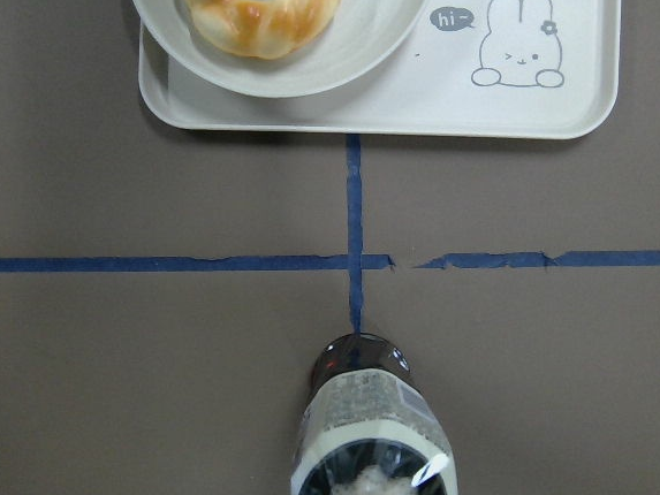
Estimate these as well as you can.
Compute the depth of pixel [207, 269] in camera coordinates. (in mm) Use a full sentence.
Answer: Relative to the camera, pixel [207, 269] sits at a depth of 363 mm.
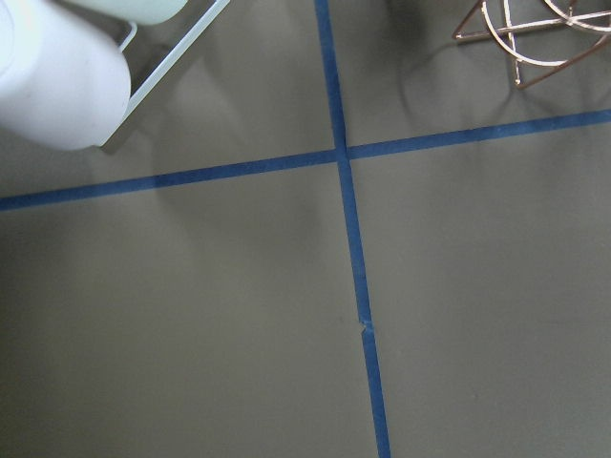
Compute the depth of pixel [38, 420] in camera coordinates. (in mm) Use a full sentence.
Answer: Relative to the camera, pixel [38, 420] sits at a depth of 358 mm.
